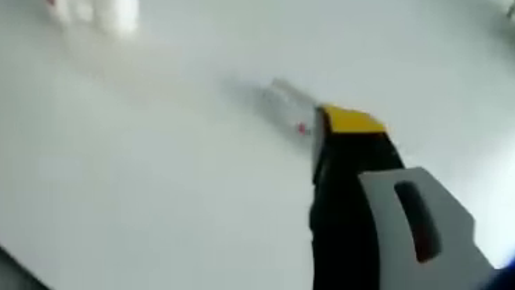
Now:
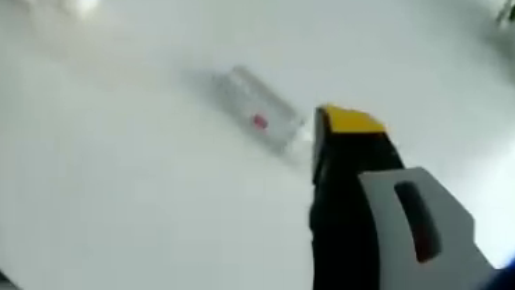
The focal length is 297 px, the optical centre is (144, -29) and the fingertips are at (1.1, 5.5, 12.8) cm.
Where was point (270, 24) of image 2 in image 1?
[300, 34]
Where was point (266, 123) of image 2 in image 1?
[308, 130]
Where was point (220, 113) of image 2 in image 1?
[262, 123]
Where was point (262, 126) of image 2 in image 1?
[304, 133]
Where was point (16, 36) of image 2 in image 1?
[48, 57]
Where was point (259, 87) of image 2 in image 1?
[299, 96]
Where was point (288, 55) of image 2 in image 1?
[319, 62]
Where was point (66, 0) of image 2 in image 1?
[102, 21]
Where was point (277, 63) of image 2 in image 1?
[310, 71]
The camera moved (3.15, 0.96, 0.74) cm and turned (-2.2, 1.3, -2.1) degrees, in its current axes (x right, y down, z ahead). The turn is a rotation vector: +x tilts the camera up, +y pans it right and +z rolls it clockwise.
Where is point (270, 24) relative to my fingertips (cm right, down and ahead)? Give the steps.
Same point in image 1: (300, 34)
Lens distortion: too large to triangulate
Estimated depth ≈ 32.6 cm
Right of the camera ≈ 15.0 cm
Down from the camera ≈ 6.3 cm
From the fingertips = (right, down, depth) - fingertips = (15.0, 6.3, 32.6) - (1.1, 5.5, 12.8) = (13.9, 0.8, 19.8) cm
Would closing now pinch that exact spot? no
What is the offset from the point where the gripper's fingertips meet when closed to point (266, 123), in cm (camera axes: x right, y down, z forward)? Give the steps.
Same point in image 1: (308, 130)
Lens distortion: too large to triangulate
Estimated depth ≈ 20.7 cm
Right of the camera ≈ 10.1 cm
Down from the camera ≈ 12.6 cm
From the fingertips = (right, down, depth) - fingertips = (10.1, 12.6, 20.7) - (1.1, 5.5, 12.8) = (9.0, 7.1, 7.9) cm
Would closing now pinch that exact spot? no
